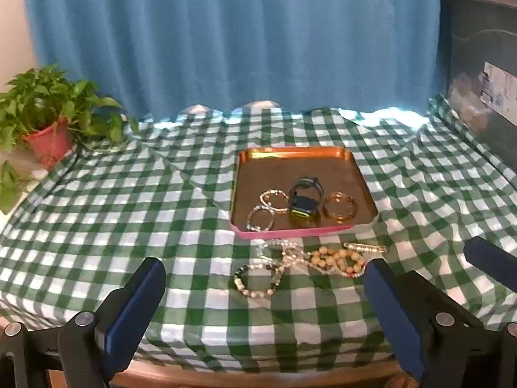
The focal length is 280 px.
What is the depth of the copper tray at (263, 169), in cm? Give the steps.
True span ≈ 26.1 cm
Edge pixels: (233, 193), (369, 190)
Span in pixels = sqrt((369 - 233)^2 + (193 - 190)^2) = 136 px
Depth = focal length * true span / span in pixels = 280 * 26.1 / 136 = 53.7 cm
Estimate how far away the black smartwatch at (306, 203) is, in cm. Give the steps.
True span ≈ 7.4 cm
Edge pixels: (306, 177), (306, 220)
Span in pixels = 220 - 177 = 43 px
Depth = focal length * true span / span in pixels = 280 * 7.4 / 43 = 48.2 cm
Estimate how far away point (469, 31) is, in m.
0.52
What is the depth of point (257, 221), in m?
0.47
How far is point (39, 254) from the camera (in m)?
0.41
